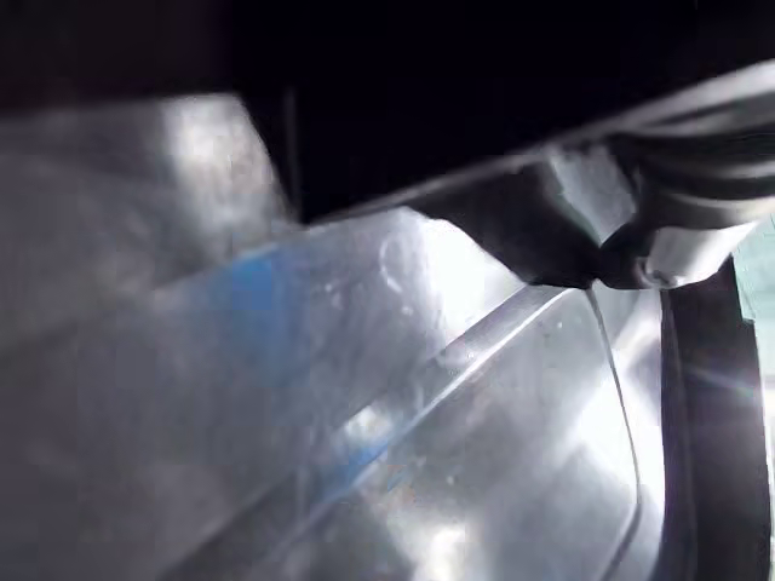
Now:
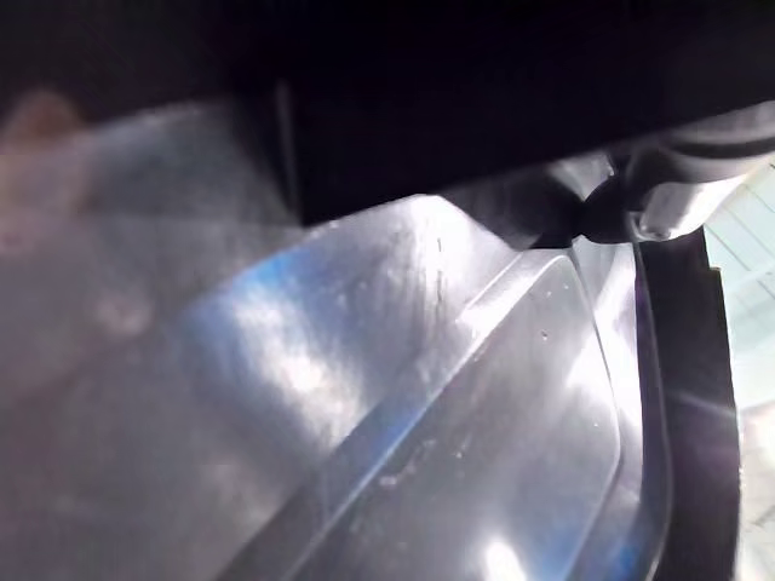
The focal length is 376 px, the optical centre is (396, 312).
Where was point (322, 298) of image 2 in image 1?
moved
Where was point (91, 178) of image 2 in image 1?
moved
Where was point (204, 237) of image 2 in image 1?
moved
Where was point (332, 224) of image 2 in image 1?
moved
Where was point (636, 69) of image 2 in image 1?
on the gripper
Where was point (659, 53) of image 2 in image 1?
on the gripper
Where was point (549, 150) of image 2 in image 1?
on the gripper
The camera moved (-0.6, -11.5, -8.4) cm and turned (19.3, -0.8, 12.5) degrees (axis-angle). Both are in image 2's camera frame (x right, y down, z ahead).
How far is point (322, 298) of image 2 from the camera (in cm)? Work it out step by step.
In image 1: it moved, so can't triangulate
Depth by eye ≈ 10.0 cm
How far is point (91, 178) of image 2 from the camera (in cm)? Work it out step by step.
In image 1: it moved, so can't triangulate
Depth by eye ≈ 6.8 cm
